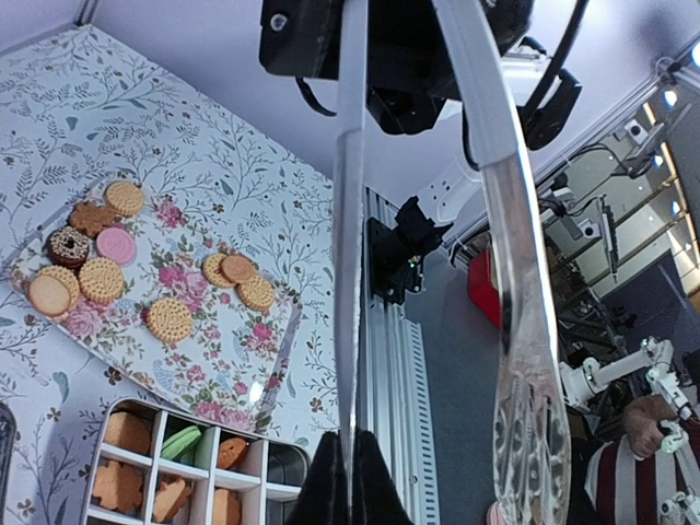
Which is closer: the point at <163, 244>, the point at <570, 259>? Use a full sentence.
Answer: When the point at <163, 244> and the point at <570, 259> are compared by distance to the camera, the closer is the point at <163, 244>.
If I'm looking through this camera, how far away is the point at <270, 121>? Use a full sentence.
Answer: The distance from the camera to the point at <270, 121> is 701 mm.
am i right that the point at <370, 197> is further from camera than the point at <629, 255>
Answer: nope
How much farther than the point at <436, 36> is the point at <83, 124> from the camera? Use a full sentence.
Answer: The offset in depth of the point at <83, 124> relative to the point at <436, 36> is 257 mm.
